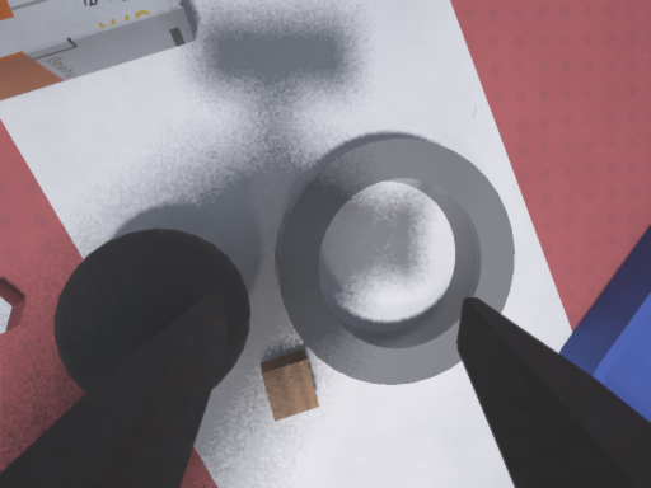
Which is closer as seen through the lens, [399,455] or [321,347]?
[321,347]

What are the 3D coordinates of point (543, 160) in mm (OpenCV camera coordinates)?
(115, -44, 213)

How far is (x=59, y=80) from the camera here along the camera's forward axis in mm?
165

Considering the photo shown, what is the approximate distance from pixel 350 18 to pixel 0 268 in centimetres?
18.9

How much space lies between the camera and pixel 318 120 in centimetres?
18.9

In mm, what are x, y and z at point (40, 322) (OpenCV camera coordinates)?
(-124, 34, 175)

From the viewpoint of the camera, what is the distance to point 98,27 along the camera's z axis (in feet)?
0.457

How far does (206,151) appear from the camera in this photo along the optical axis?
0.181 meters

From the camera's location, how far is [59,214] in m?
0.172

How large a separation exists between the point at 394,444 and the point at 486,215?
5.03 inches

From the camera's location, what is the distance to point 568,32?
0.685ft

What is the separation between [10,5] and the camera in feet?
0.440

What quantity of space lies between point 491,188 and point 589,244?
8.6 centimetres

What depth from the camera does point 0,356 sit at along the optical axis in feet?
0.570

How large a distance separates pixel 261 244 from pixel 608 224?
0.191 m

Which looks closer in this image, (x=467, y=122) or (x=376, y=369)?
(x=376, y=369)

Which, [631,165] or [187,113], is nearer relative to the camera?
[187,113]

